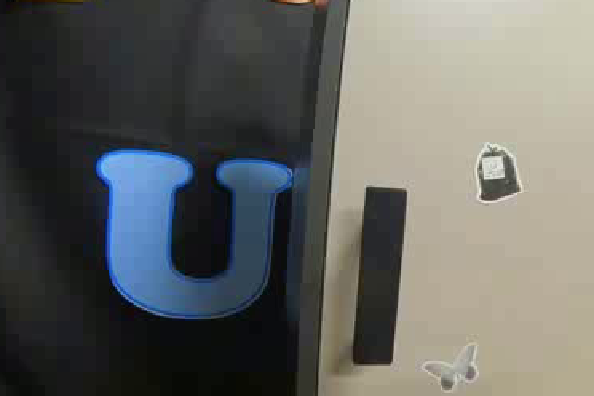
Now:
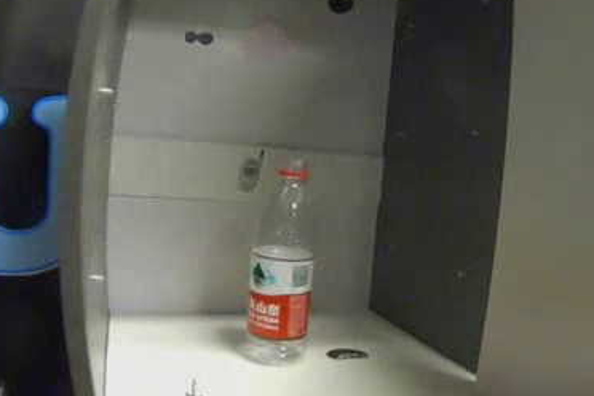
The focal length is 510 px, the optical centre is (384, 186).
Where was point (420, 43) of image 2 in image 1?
hidden
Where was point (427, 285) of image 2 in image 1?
hidden
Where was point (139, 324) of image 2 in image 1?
hidden
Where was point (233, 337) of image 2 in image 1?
hidden
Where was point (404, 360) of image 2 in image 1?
out of view
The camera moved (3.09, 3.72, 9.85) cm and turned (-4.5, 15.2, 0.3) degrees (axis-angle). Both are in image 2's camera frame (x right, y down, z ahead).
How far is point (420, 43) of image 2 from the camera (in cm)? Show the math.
Same point in image 1: hidden, so can't triangulate
Depth ≈ 62.7 cm
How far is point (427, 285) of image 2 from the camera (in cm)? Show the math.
Same point in image 1: hidden, so can't triangulate
Depth ≈ 57.9 cm
